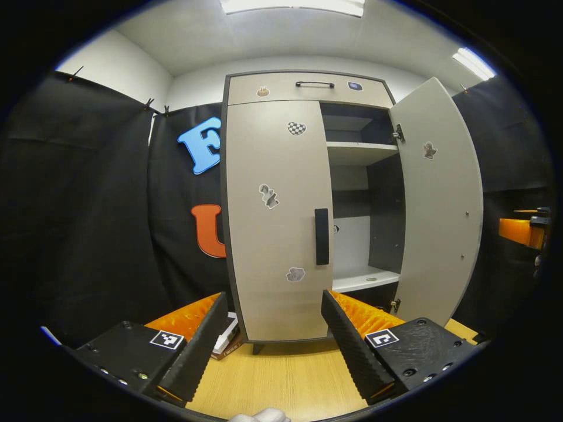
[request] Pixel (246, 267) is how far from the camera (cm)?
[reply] 44.7
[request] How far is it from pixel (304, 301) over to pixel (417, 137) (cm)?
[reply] 57.9
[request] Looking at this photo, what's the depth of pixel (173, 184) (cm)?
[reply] 87.7
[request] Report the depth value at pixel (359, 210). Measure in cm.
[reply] 73.5
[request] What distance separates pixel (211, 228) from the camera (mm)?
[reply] 906
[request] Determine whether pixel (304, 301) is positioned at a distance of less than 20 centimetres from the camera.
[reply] no
